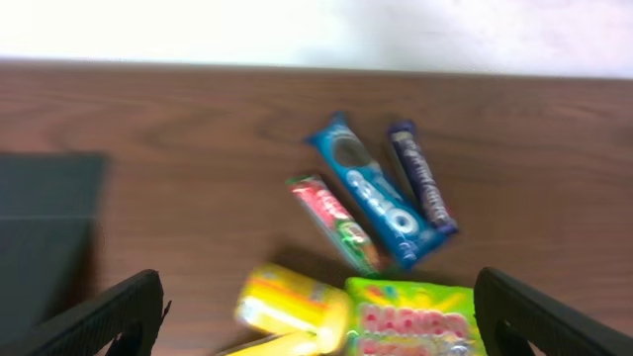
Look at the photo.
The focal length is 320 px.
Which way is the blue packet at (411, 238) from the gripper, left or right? right
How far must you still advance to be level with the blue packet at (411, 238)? 19.5 cm
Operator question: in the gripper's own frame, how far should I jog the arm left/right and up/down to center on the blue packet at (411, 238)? right 9.7 cm, down 11.9 cm
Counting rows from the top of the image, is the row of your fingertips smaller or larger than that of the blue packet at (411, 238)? larger
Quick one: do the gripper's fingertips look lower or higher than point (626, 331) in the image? higher
